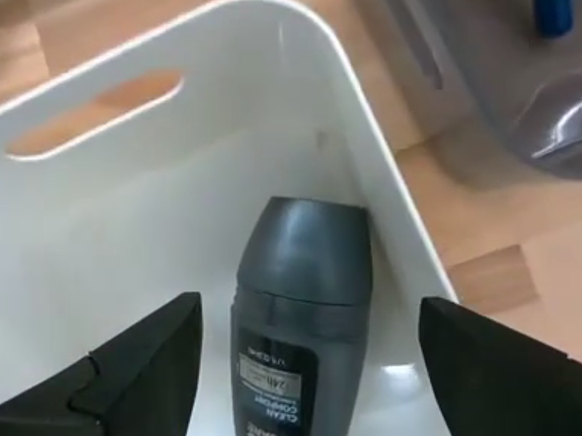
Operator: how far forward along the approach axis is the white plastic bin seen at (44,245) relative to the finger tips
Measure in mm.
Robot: Looks like 86 millimetres.
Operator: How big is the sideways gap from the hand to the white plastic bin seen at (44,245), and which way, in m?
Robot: Something like 0.100 metres left.
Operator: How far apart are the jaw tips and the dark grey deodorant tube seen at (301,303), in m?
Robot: Close to 0.033 metres.
